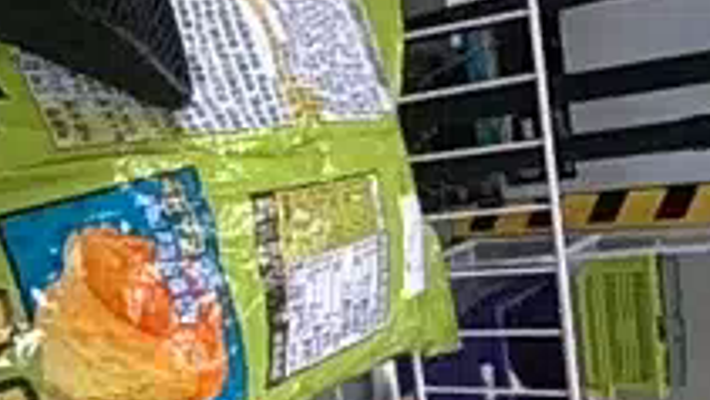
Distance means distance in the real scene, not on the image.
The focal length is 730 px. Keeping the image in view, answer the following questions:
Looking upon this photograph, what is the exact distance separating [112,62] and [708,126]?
135.6cm

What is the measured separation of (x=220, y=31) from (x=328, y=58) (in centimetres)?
4.3

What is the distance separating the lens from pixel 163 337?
17.9 cm

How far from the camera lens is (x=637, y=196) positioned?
186.2 cm

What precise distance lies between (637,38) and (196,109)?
1.848 meters

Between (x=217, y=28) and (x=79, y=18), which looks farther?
(x=217, y=28)

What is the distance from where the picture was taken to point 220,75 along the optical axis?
20.8cm

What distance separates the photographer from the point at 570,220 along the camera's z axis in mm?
1934

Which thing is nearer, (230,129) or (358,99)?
(230,129)

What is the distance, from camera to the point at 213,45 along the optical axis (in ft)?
0.690

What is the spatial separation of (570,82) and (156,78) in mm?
1099

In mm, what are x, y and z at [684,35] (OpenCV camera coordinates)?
(826, -417, 1761)

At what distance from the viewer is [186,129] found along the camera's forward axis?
19.6 cm

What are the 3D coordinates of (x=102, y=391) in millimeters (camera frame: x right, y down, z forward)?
(-56, 43, 170)

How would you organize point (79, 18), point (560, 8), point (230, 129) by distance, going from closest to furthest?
point (79, 18), point (230, 129), point (560, 8)

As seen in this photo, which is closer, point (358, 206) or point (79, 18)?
point (79, 18)

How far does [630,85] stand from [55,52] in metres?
1.095

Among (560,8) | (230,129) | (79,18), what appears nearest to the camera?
(79,18)

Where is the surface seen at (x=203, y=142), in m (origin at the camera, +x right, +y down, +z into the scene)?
(-0.038, -0.014, 0.199)

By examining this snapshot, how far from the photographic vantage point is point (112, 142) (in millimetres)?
180

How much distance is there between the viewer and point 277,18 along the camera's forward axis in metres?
0.234

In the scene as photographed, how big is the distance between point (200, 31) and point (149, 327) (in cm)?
8.2

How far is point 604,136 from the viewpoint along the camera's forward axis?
4.635ft
